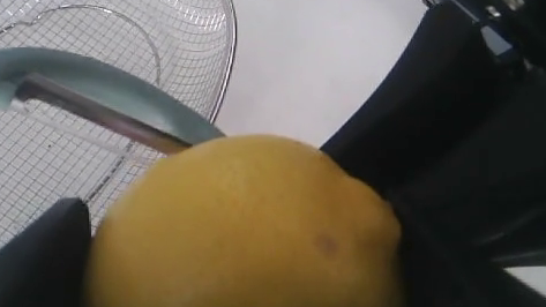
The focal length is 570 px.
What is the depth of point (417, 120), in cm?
14.0
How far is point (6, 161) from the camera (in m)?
0.344
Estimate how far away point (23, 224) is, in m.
0.328
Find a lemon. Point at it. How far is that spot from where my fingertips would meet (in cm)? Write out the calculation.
Where the fingertips would meet: at (235, 237), depth ≈ 12.0 cm
Lemon: at (244, 268), depth ≈ 8.4 cm
Forward = object depth - fingertip depth = 8.4 - 12.0 = -3.6 cm
Right of the fingertips ≈ 0.1 cm
Down from the fingertips ≈ -0.5 cm
Distance = √(forward² + right² + down²) = √((-3.6)² + 0.1² + (-0.5)²) = 3.6 cm
